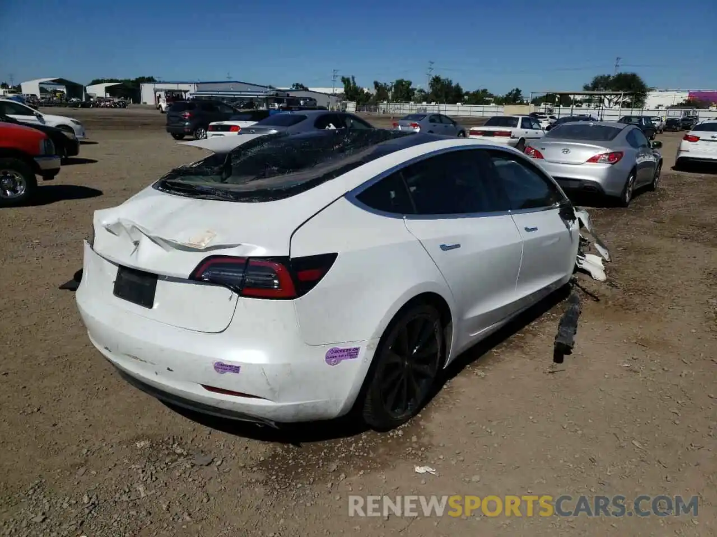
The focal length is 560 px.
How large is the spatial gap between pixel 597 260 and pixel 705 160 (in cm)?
1180

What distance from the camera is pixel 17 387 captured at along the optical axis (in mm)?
3539

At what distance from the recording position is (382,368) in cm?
289

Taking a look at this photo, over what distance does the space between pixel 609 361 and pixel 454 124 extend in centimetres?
2338

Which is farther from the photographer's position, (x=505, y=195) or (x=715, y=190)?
(x=715, y=190)

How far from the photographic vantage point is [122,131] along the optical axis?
2947cm

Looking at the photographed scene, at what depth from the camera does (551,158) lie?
9609mm

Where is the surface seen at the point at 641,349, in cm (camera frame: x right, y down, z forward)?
(219, 63, 437)

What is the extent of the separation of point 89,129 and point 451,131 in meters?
19.0

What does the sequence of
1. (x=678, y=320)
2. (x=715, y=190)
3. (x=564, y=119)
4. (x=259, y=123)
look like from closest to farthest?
(x=678, y=320) → (x=715, y=190) → (x=259, y=123) → (x=564, y=119)

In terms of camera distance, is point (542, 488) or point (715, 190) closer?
point (542, 488)

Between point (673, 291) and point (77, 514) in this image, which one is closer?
point (77, 514)

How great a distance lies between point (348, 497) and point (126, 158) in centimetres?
1566

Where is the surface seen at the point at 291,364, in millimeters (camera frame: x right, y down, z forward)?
(-298, 427, 2492)

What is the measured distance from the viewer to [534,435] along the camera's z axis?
10.5 ft

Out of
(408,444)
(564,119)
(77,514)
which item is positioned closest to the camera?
(77,514)

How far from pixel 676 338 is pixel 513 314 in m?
1.57

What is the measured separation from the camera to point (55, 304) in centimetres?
489

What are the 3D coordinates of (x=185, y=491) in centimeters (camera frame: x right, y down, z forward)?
(-83, 107, 270)

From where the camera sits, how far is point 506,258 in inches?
147

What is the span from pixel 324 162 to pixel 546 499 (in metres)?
2.13

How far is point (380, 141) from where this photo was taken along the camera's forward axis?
3650 mm

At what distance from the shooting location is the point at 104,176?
490 inches
